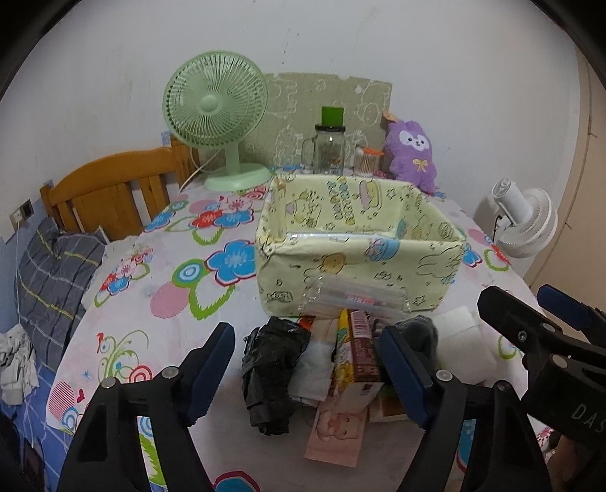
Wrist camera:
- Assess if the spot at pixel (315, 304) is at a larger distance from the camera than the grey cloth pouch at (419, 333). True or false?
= true
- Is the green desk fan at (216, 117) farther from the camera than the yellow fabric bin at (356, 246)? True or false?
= true
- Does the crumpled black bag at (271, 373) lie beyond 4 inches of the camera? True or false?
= true
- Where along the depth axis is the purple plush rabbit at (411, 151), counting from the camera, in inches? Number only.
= 19.9
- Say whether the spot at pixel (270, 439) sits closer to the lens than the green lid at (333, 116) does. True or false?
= true
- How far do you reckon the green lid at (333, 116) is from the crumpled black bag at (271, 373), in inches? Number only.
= 20.2
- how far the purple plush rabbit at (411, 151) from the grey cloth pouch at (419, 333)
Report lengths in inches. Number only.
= 20.7
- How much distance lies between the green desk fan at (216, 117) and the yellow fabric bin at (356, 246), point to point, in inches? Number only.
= 15.1
